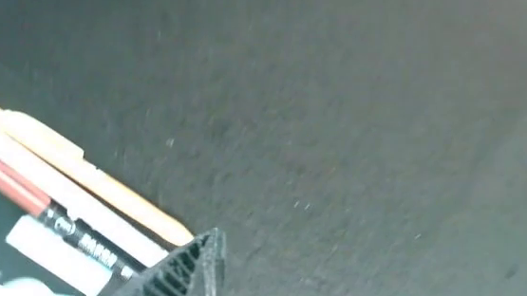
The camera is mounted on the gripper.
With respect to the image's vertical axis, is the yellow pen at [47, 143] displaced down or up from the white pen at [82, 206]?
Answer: up
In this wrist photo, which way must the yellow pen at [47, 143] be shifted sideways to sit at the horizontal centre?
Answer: right
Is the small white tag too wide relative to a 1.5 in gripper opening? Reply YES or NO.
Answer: NO.
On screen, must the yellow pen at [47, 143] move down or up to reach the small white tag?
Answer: down
